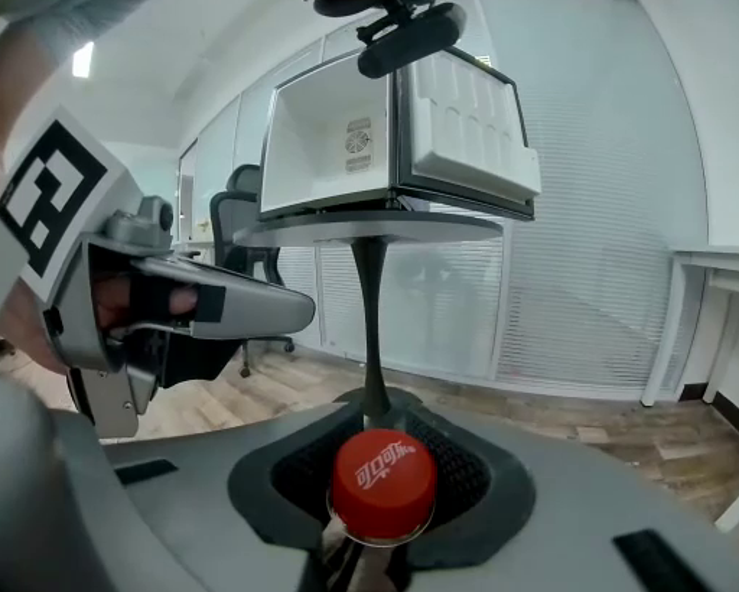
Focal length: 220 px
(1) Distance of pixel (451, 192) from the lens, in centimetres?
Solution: The depth is 36.8 centimetres.
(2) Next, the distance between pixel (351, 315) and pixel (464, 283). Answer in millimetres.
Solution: Looks like 629 millimetres.
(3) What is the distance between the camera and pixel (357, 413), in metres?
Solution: Looks like 0.096 metres.
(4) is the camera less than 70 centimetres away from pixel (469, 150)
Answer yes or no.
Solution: yes
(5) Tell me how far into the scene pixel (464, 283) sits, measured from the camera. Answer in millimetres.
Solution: It's roughly 889 millimetres from the lens.
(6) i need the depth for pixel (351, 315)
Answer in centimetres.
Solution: Somewhere near 122.3 centimetres.
